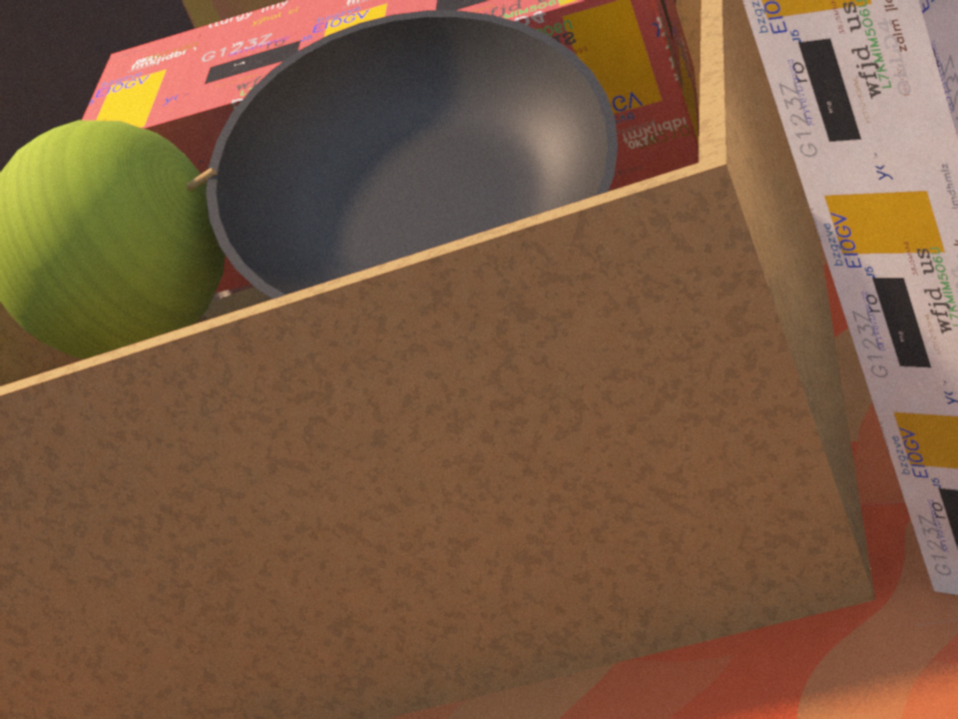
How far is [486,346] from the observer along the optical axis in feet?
1.311

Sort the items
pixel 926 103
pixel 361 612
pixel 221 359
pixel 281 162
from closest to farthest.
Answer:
1. pixel 926 103
2. pixel 221 359
3. pixel 361 612
4. pixel 281 162

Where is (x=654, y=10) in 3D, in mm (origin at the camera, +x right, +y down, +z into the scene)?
(55, -110, 531)

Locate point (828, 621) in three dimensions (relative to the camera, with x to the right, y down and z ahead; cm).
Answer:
(8.6, 6.5, 41.7)

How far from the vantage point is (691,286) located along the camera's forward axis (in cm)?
38.6

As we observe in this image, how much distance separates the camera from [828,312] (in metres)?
0.561

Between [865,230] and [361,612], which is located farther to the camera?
[361,612]

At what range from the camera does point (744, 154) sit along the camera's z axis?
0.425 metres

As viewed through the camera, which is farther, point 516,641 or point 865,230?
point 516,641

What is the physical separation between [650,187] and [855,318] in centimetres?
5.5

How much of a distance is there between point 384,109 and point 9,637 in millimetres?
200

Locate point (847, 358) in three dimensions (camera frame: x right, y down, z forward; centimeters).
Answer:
(11.7, 0.0, 53.6)

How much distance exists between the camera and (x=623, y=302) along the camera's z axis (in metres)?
0.390

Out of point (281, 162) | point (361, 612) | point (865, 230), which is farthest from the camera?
point (281, 162)

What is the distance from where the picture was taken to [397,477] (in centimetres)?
41.8

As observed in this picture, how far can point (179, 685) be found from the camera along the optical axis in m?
0.456

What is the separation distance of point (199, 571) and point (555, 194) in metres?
0.157

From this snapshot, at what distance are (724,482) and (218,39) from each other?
0.941ft

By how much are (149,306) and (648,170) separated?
176mm

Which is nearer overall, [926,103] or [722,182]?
[926,103]

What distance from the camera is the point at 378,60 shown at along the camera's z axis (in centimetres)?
53.6

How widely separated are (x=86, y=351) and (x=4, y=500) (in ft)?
0.269

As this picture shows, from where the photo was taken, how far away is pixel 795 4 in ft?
1.130
